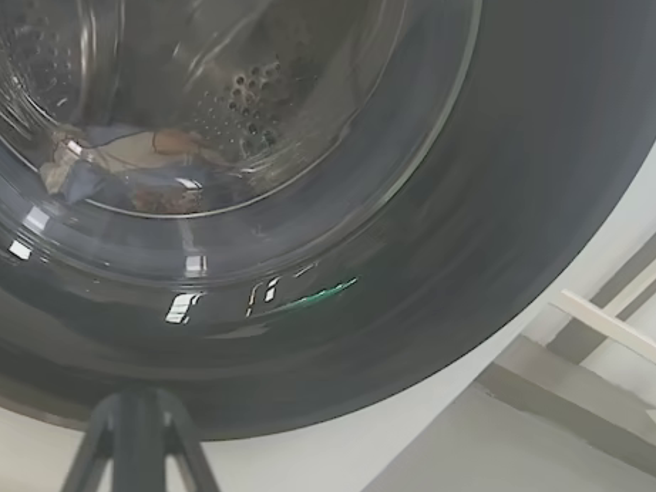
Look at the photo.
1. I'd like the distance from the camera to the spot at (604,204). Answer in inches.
15.7 inches
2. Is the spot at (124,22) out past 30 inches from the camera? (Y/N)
N
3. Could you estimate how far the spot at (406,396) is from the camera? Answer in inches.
20.2 inches
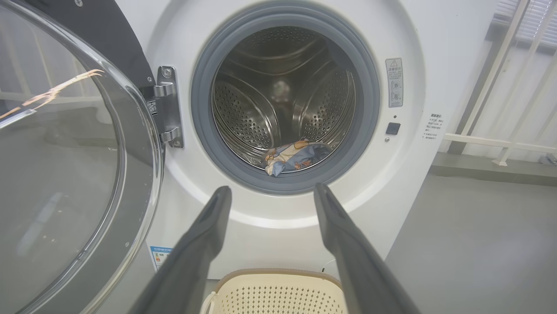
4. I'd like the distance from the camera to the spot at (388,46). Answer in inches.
13.0 inches
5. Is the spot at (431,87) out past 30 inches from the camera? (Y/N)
N
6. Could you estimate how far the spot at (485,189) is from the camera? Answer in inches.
49.3 inches
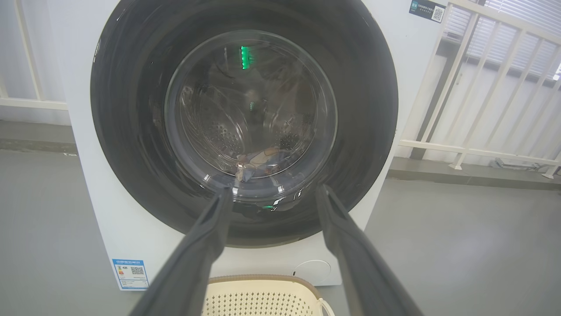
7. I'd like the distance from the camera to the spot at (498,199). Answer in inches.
56.6 inches
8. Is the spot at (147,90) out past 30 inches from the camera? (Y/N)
N
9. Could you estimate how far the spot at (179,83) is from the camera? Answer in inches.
13.3 inches
